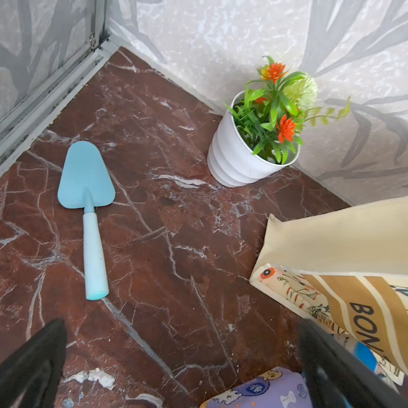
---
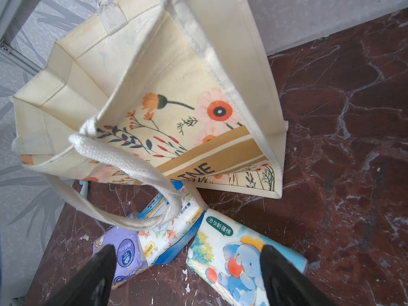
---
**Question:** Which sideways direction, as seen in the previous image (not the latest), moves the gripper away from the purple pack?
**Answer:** left

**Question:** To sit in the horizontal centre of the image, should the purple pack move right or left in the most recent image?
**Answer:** right

